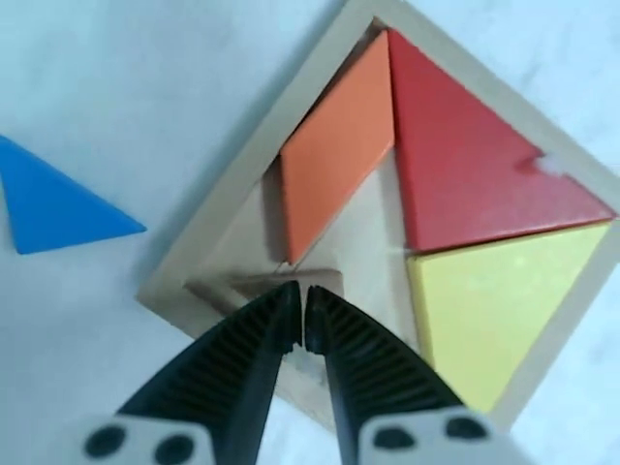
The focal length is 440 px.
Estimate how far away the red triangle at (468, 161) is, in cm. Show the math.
Physical size ≈ 4.6 cm
Edge pixels: (407, 236), (503, 121)
Size in the image = √((503 − 407)² + (236 − 121)²) = 150 px
Distance = focal length × physical size ÷ size in the image = 440 × 4.6 ÷ 150 = 13.5 cm
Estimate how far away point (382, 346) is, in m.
0.10
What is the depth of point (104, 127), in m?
0.12
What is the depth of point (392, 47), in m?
0.13
